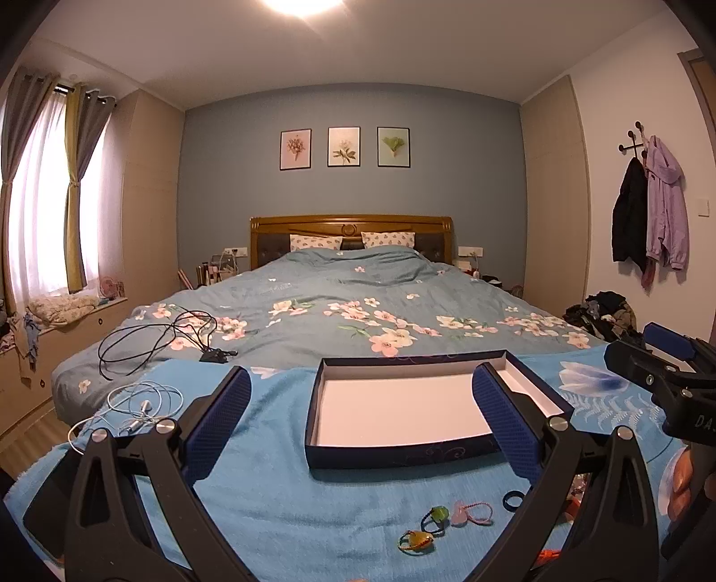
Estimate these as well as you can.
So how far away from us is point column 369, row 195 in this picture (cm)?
about 237.0 centimetres
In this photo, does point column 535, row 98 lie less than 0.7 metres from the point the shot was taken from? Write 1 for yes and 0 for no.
0
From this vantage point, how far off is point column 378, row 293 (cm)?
about 122.7 centimetres
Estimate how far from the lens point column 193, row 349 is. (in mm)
about 662 millimetres
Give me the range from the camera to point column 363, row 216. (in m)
about 2.357 metres
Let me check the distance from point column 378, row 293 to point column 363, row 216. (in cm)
about 130.5 centimetres
